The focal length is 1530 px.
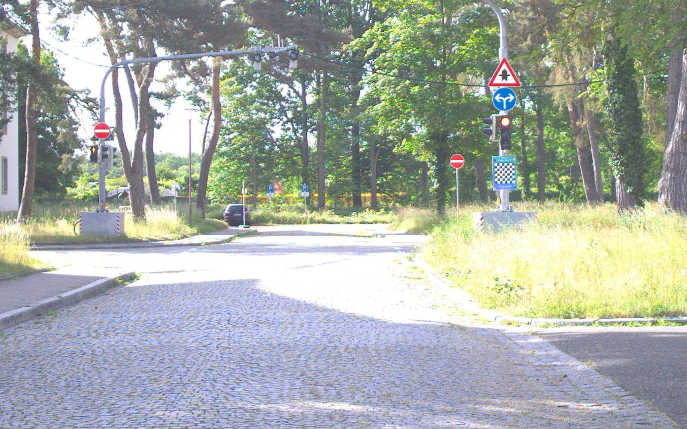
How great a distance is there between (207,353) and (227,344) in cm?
86

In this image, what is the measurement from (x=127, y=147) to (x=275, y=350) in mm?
41024

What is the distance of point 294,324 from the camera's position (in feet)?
59.2

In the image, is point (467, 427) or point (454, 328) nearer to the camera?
point (467, 427)

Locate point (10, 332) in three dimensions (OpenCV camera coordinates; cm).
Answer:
(-388, 137, 1791)

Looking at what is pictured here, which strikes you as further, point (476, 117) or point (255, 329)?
point (476, 117)

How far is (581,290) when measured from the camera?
64.9 feet

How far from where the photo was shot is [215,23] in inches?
2326

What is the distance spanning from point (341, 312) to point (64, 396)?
8872mm

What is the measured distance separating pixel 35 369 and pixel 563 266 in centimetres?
1005

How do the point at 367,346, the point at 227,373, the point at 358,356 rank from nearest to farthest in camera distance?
the point at 227,373, the point at 358,356, the point at 367,346

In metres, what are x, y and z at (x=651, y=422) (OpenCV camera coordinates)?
(2.17, 1.46, 10.75)

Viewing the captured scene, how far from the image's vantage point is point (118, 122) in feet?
181

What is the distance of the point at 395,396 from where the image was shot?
11.6 meters

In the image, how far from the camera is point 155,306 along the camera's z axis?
22.0 metres

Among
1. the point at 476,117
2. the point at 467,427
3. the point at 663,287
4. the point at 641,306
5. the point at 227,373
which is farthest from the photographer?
the point at 476,117

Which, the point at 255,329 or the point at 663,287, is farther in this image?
the point at 663,287

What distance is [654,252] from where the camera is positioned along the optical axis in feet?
73.7

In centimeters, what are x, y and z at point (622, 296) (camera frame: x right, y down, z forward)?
(354, 103, 1942)

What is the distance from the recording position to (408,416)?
35.1ft

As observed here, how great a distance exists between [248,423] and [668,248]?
43.9 ft

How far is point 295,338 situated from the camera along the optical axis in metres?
16.2

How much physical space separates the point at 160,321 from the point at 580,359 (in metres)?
6.38
